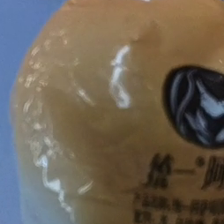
depth at the bottle at (144, 165): 3.8cm
closer one (the spot at pixel (205, 40), the spot at pixel (24, 19)): the spot at pixel (205, 40)
depth of the spot at pixel (147, 103): 3.9cm
the bottle at (144, 165)–the spot at pixel (24, 19) distance: 91.4cm
